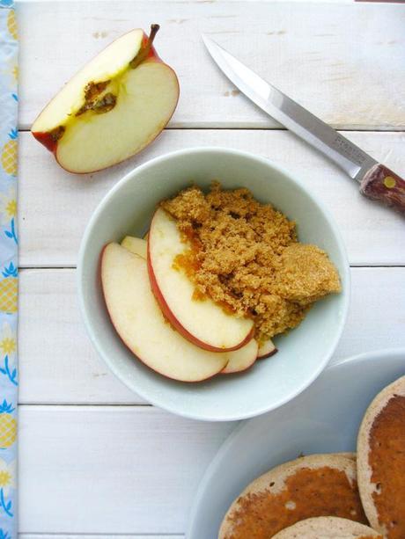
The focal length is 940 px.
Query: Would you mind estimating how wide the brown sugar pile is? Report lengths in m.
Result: Probably around 0.051m.
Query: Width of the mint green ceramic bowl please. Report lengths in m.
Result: Somewhere near 0.130m.
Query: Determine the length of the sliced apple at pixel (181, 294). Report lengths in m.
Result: That's around 0.068m.
